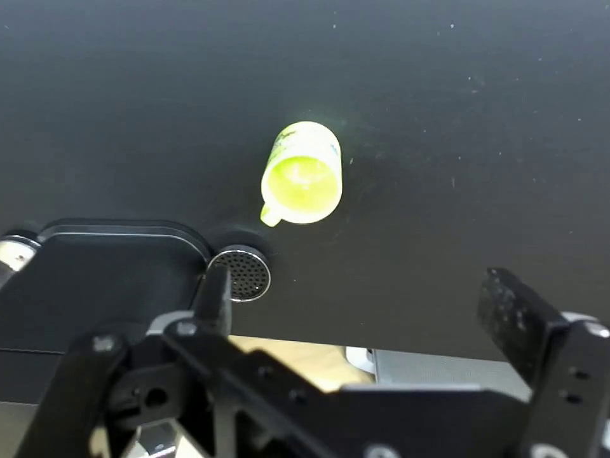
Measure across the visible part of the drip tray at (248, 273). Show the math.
Physical size ≈ 9.1 cm
Opposite edges: (230, 245), (259, 298)
Apparent size = sqrt((259 - 230)^2 + (298 - 245)^2) = 60 px
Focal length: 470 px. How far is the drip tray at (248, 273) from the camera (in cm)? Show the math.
Distance = focal length * physical size / apparent size = 470 * 9.1 / 60 = 71.3 cm
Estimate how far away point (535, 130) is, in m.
0.535
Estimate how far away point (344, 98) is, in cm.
54.1
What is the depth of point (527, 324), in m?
0.131
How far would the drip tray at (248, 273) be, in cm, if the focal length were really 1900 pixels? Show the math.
Distance = focal length * physical size / apparent size = 1900 * 9.1 / 60 = 288.2 cm
